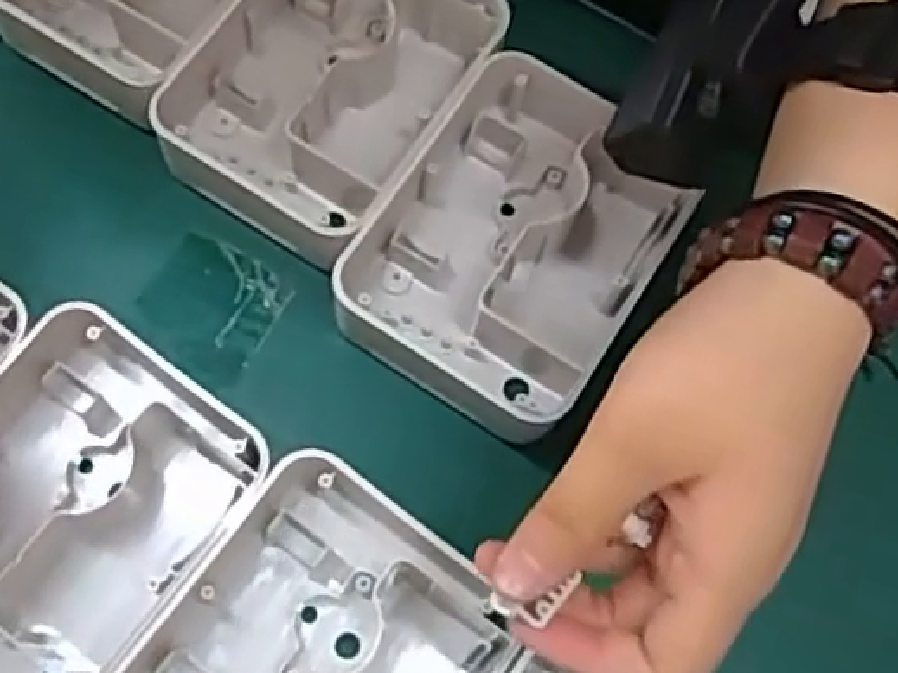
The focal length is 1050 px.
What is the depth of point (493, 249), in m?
0.390
